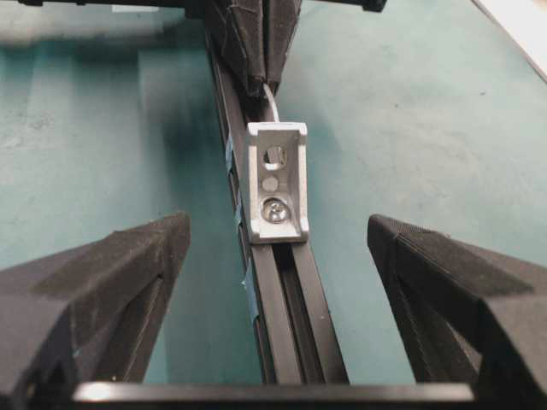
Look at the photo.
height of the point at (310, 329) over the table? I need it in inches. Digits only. 1.4
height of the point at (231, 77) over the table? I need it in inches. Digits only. 1.4
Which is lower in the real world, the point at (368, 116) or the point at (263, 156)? point at (368, 116)
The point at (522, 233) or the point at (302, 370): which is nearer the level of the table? point at (522, 233)
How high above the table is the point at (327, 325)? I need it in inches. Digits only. 1.4
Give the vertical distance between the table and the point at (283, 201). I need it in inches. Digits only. 1.6
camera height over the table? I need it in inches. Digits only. 6.7
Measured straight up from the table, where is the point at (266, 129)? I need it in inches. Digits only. 2.5
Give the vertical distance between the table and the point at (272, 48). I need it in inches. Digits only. 2.4
